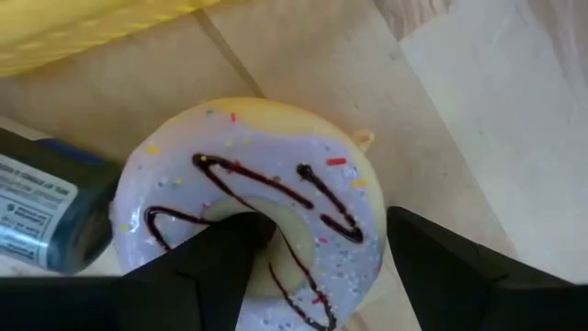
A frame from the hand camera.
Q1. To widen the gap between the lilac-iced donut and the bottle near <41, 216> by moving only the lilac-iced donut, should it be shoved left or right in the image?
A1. right

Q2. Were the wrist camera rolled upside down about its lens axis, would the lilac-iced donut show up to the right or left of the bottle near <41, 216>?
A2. left

